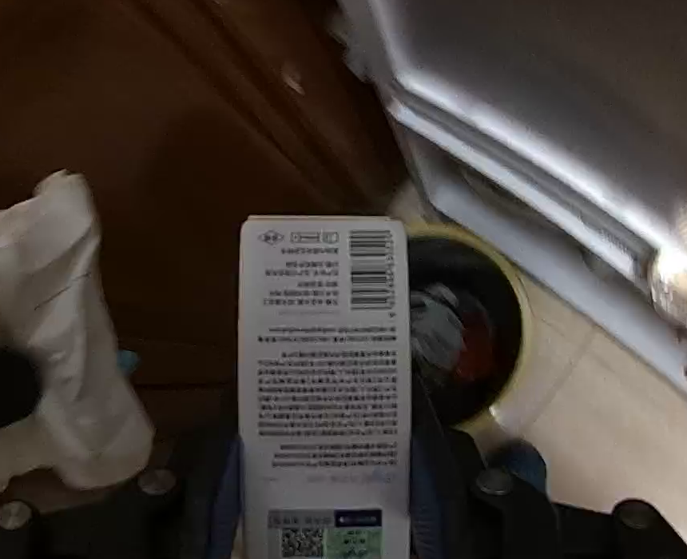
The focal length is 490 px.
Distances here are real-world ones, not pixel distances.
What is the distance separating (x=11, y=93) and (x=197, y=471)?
0.703 ft

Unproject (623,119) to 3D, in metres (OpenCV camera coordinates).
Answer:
(0.153, -0.085, 0.224)

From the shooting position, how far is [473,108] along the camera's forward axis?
331 mm

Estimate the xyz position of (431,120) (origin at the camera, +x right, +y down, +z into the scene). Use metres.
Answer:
(0.073, -0.129, 0.381)

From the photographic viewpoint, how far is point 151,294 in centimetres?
40.4

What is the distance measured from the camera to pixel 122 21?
0.219 metres

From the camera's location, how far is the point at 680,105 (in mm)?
178

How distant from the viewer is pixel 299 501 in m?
0.094

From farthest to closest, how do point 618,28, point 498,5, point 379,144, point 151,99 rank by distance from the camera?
point 379,144 > point 151,99 > point 498,5 > point 618,28

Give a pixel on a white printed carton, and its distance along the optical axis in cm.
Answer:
[322, 391], 9.8 cm

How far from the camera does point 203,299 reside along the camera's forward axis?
48.3 centimetres

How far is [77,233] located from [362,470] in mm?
83

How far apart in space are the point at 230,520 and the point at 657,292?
13.17 inches

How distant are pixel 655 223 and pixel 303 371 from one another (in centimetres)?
29.2

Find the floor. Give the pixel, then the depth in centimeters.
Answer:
(601, 431), 66.7 centimeters

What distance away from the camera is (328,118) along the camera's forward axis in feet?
1.504

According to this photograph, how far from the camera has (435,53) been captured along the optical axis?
29.9cm

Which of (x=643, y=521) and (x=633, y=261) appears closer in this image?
(x=643, y=521)

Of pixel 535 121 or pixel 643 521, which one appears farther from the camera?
pixel 535 121

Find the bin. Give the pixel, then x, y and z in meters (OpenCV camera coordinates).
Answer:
[470,327], at (0.183, 0.070, 0.691)
